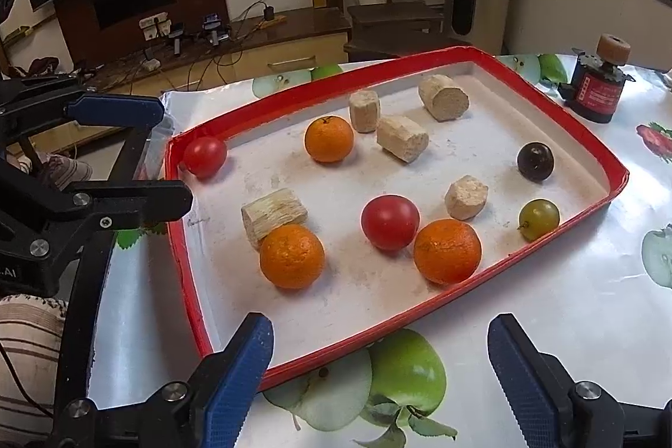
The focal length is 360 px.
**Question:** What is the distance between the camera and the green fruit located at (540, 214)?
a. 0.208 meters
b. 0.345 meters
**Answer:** a.

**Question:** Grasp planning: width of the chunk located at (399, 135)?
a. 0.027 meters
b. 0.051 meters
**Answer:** a.

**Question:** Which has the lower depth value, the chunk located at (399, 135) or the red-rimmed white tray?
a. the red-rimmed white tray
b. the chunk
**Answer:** a.

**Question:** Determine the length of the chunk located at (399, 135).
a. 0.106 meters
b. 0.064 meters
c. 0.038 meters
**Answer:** c.

